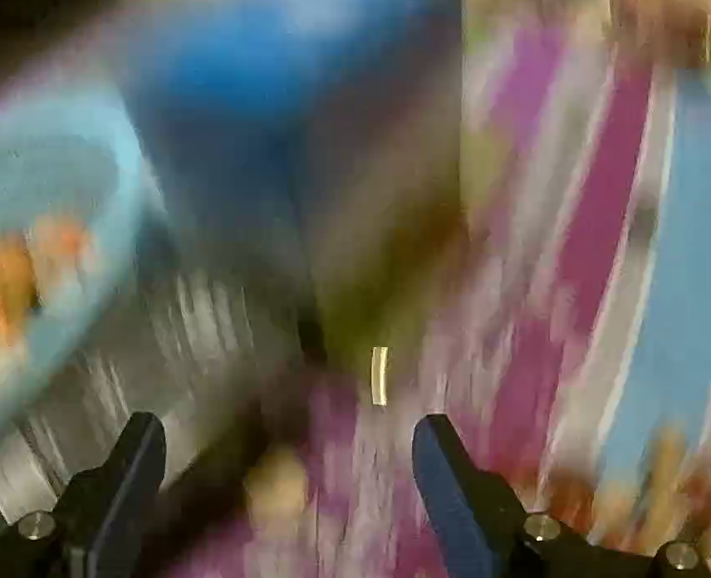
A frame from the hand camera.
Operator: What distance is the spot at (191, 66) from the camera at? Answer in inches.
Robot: The distance between the camera and the spot at (191, 66) comes out to 6in.
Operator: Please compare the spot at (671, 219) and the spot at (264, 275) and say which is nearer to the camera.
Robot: Between the spot at (264, 275) and the spot at (671, 219), the nearer to the camera turns out to be the spot at (264, 275).
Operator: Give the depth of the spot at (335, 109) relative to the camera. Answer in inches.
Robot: The spot at (335, 109) is at a depth of 7in.
